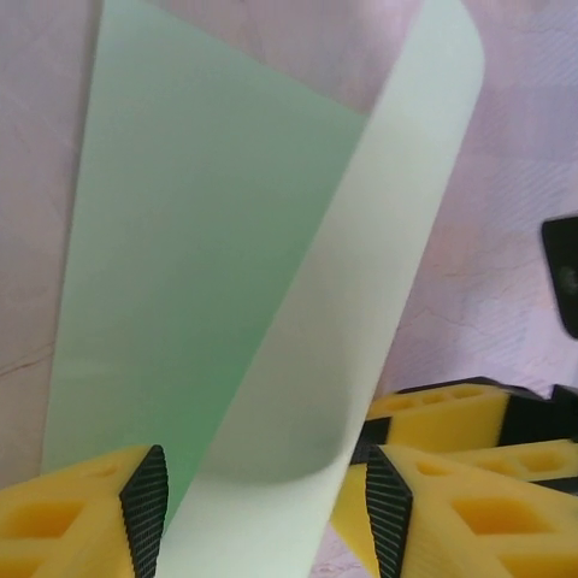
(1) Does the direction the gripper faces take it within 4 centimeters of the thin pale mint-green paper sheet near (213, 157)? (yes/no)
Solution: no
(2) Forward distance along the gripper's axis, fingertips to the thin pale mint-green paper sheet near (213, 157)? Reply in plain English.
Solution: Something like 3.1 centimeters.
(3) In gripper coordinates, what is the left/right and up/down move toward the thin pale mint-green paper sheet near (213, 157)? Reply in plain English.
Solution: Move 1.1 centimeters left and 5.4 centimeters up.
